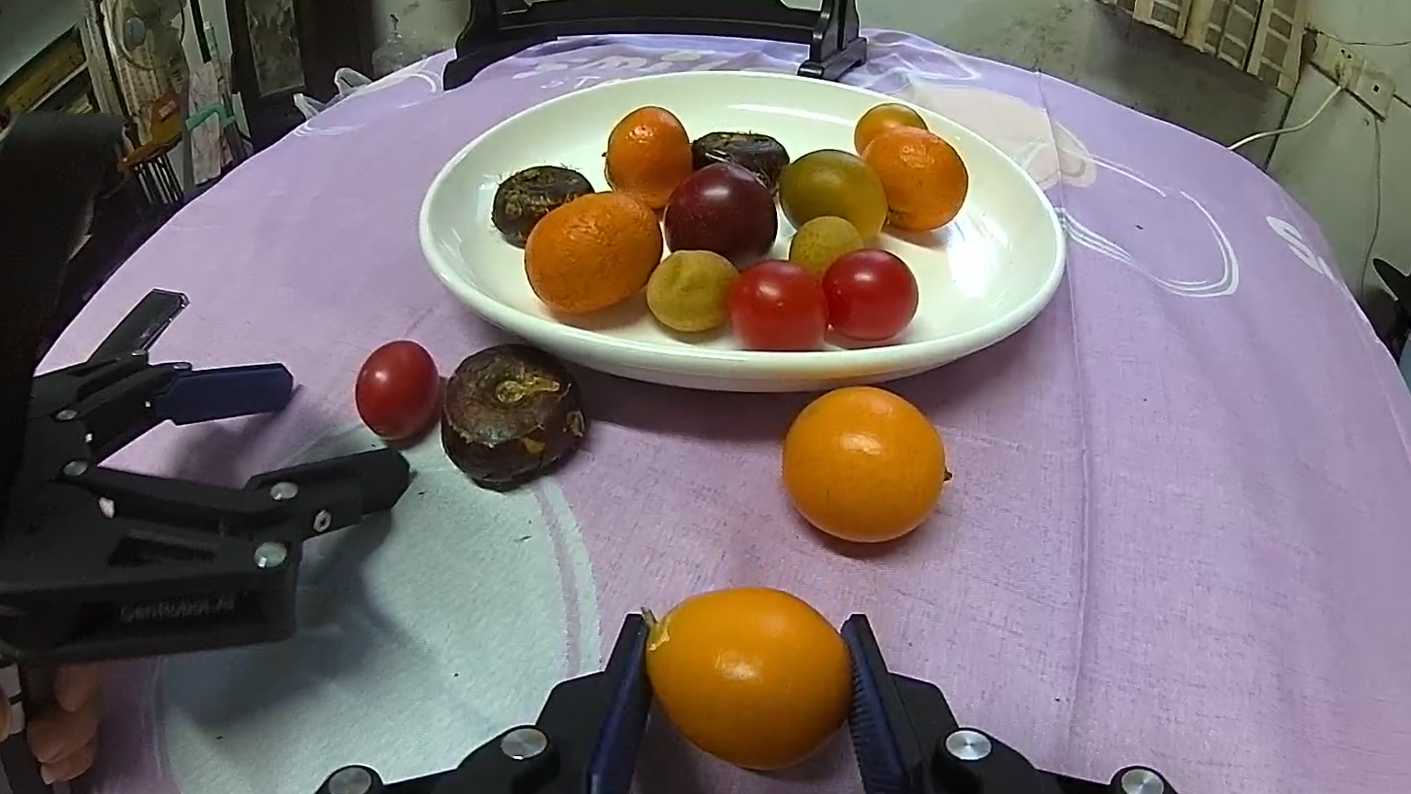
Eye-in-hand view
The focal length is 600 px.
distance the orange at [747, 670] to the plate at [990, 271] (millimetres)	187
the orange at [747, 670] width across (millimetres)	37
